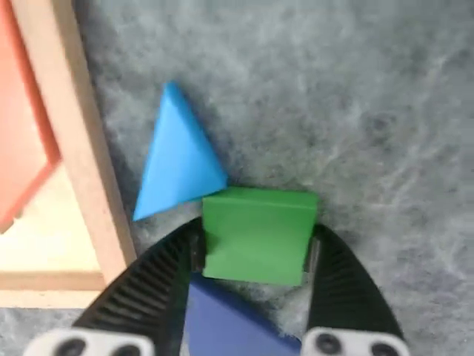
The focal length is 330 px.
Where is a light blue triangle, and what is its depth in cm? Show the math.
Position in the image: (178, 159)
Edge pixels: (149, 150), (222, 166)
Apparent span = √((222 - 149)² + (166 - 150)²) = 75 px
Real span ≈ 2.4 cm
Depth = focal length × real span / apparent span = 330 × 2.4 / 75 = 10.6 cm
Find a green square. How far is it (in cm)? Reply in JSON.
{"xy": [255, 236], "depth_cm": 11.9}
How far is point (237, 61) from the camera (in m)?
0.098
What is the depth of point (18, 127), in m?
0.100
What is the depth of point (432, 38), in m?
0.091
